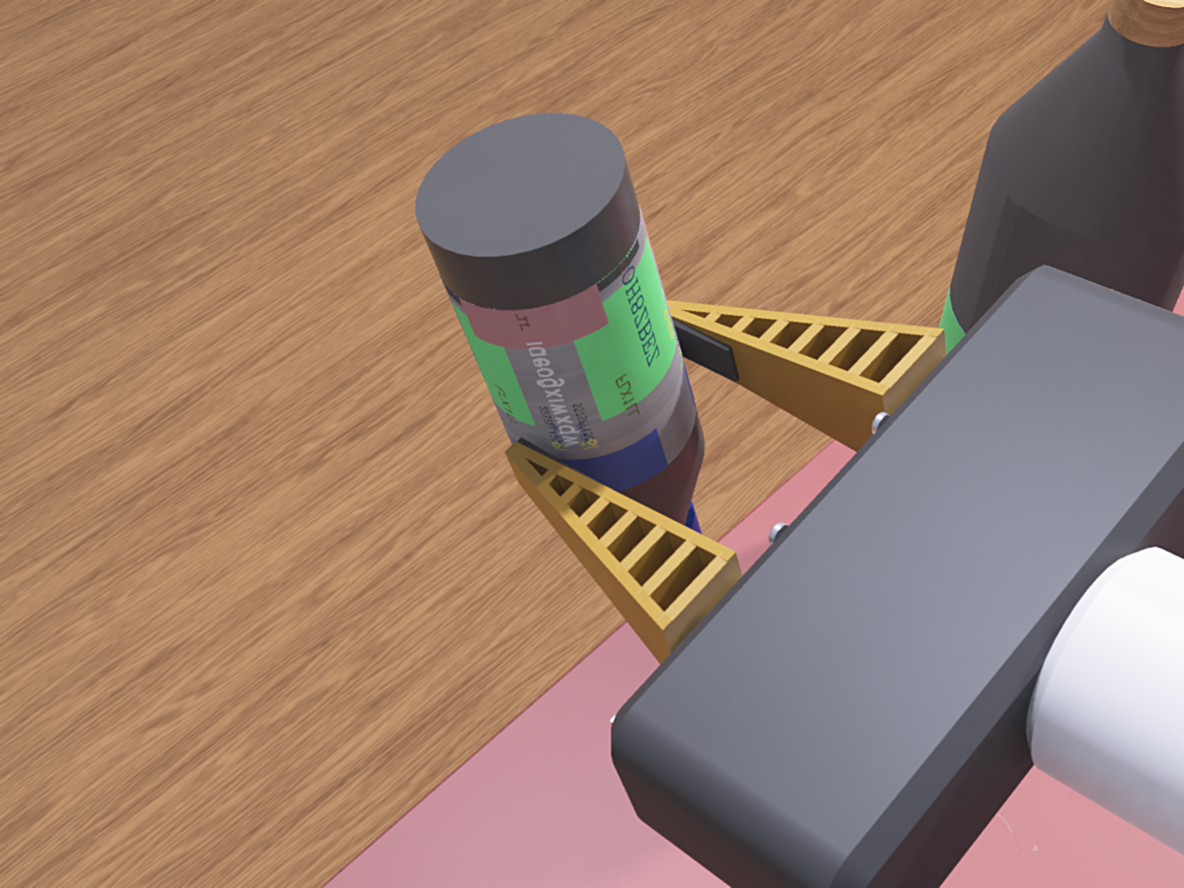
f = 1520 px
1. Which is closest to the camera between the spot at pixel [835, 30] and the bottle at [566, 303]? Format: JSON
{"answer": "bottle at [566, 303]"}
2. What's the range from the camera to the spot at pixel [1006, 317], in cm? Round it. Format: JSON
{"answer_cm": 32}
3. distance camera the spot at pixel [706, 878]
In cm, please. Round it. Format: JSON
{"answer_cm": 64}
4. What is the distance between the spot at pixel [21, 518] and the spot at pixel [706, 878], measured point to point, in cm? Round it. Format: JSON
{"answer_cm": 125}
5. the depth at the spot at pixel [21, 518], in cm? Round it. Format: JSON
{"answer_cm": 169}
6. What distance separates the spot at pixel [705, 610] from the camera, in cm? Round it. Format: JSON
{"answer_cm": 31}
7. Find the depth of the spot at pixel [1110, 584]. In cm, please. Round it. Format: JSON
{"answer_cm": 27}
